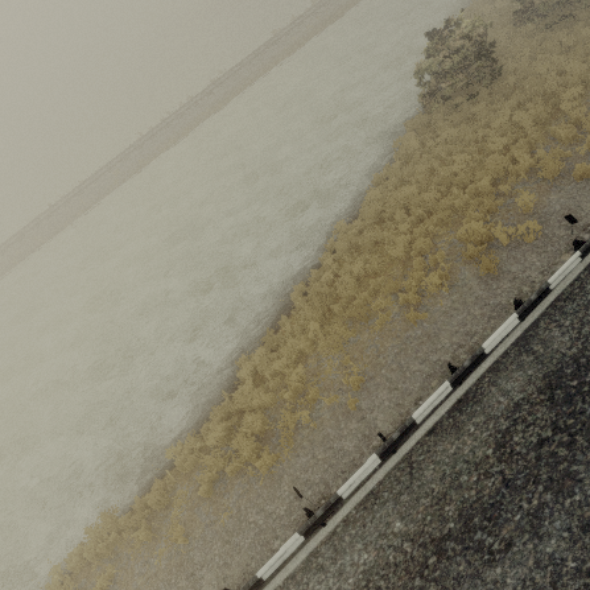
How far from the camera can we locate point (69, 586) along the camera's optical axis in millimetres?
11397

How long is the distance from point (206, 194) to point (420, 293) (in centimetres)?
1558

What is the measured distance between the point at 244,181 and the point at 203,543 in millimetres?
16563

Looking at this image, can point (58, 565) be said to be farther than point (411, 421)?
Yes

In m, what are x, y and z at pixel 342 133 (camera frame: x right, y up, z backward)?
(2.31, 7.94, -19.98)

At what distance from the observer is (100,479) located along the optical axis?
13567 millimetres

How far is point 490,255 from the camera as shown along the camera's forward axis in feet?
34.9

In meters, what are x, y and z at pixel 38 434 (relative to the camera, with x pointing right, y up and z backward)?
(-9.90, -5.30, -16.88)

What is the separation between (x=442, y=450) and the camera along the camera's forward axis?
28.4ft

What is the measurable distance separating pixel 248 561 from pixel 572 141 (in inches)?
535

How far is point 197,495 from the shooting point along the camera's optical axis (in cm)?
1104

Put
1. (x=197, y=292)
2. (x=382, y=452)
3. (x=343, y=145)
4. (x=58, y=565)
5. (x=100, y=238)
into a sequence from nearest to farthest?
(x=382, y=452) < (x=58, y=565) < (x=197, y=292) < (x=343, y=145) < (x=100, y=238)

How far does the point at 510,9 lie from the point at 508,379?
18.3m

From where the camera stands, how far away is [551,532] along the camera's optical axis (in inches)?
280

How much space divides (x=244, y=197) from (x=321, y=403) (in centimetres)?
1290

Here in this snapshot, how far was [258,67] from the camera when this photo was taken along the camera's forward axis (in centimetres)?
3187

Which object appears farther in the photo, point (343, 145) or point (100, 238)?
point (100, 238)

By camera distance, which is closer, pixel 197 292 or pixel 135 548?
pixel 135 548

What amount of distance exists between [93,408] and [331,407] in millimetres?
10193

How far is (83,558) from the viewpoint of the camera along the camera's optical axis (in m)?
11.8

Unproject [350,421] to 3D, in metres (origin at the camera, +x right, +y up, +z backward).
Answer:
(1.28, -2.89, -10.22)

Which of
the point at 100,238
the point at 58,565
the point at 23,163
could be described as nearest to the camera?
the point at 58,565

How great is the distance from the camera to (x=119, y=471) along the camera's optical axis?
43.8 feet
